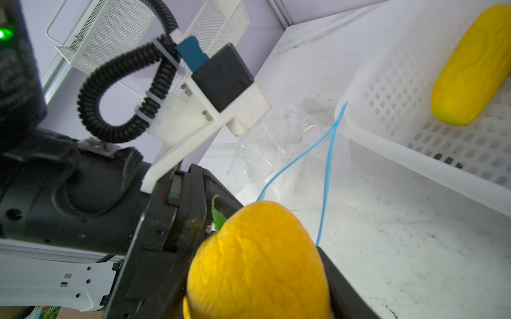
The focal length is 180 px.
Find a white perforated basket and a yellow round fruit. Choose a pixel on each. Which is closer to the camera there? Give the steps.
White perforated basket: at (462, 156), depth ~ 19.3 cm
Yellow round fruit: at (256, 275), depth ~ 5.6 cm
Depths: 5.6 < 19.3
Closer to the camera: yellow round fruit
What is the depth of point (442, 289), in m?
0.167
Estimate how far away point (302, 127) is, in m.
0.370
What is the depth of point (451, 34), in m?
0.210
